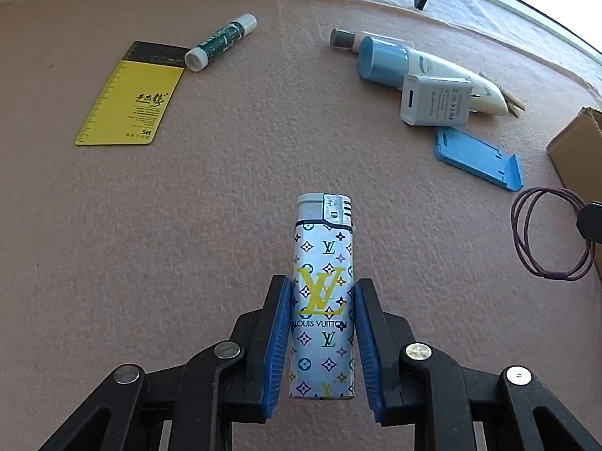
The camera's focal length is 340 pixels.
Q1. Is the width of the white patterned lighter at pixel (323, 288) above 5 centimeters?
[A] No [B] Yes
A1. [A] No

Q2. Please determine how far apart the cardboard box at pixel (595, 160) and the pink felt table at pixel (157, 234) are.
[A] 16.7 centimeters [B] 66.6 centimeters [C] 33.4 centimeters [D] 133.1 centimeters
A2. [C] 33.4 centimeters

Q3. Can you tell how far the cardboard box at pixel (595, 160) is from the camera?
[A] 57.0 centimeters [B] 22.3 centimeters [C] 35.6 centimeters
A3. [B] 22.3 centimeters

